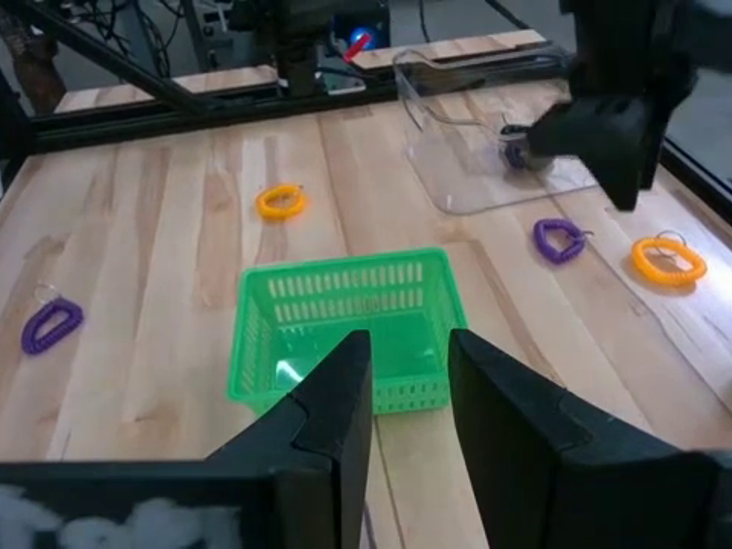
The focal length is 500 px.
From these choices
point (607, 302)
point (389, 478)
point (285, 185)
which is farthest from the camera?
point (285, 185)

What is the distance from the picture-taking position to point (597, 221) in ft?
1.533

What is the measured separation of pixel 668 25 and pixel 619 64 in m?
0.030

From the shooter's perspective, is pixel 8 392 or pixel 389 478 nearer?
pixel 389 478

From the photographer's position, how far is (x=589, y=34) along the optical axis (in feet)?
0.937

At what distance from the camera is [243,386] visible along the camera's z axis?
1.018 ft

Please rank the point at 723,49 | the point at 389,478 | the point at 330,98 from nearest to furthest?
1. the point at 723,49
2. the point at 389,478
3. the point at 330,98

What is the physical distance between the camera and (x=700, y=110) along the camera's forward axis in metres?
2.338

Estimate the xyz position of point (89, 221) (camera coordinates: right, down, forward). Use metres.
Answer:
(-0.291, -0.055, 0.523)

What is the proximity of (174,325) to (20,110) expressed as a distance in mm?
413

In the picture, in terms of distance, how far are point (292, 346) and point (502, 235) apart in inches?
8.67

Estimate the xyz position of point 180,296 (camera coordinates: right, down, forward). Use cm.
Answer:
(-16.2, 1.9, 43.6)

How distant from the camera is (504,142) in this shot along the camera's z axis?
1.874ft

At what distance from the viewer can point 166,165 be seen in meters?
0.594

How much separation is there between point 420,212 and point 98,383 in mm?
317

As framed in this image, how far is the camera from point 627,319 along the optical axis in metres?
0.384

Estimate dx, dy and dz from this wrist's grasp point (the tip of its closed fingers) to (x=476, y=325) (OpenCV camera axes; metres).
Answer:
(0.075, 0.022, 0.282)

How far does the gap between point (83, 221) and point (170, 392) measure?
0.861 feet

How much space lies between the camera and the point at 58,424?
1.158ft

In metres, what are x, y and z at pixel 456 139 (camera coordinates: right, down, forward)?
(0.108, -0.161, 0.589)

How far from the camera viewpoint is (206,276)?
45.1 centimetres

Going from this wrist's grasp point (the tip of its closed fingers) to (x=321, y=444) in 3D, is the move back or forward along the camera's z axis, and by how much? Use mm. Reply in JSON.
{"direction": "back", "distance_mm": 49}

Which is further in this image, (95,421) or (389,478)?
(95,421)

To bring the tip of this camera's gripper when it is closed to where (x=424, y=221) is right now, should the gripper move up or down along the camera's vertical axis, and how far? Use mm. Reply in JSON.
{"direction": "up", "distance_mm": 69}

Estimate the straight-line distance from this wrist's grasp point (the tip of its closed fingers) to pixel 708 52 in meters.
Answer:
0.259

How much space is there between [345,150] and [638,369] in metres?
0.392

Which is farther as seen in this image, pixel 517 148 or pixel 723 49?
pixel 517 148
